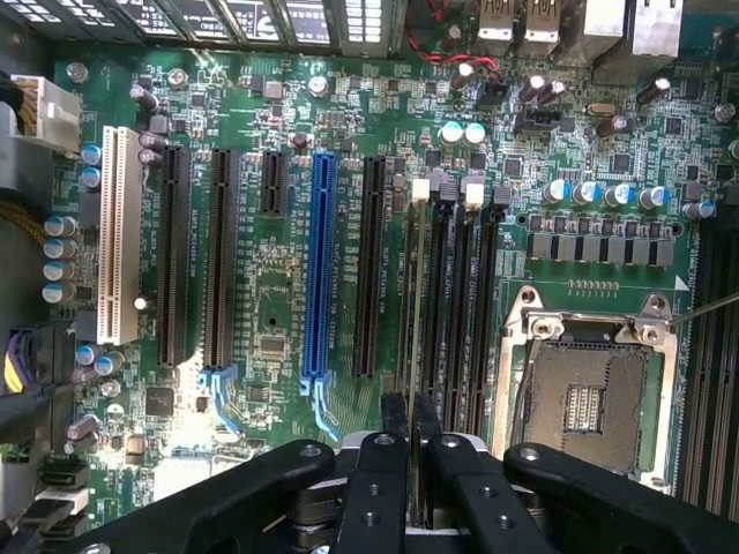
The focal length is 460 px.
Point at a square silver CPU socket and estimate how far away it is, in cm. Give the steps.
Position in the image: (589, 398)
Endpoints: (498, 377), (671, 390)
Span in pixels = √((671 − 498)² + (390 − 377)²) = 173 px
Real span ≈ 7.5 cm
Depth = focal length × real span / span in pixels = 460 × 7.5 / 173 = 19.9 cm
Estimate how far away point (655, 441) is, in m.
0.195
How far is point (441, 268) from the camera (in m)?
0.188
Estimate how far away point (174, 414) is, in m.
0.193
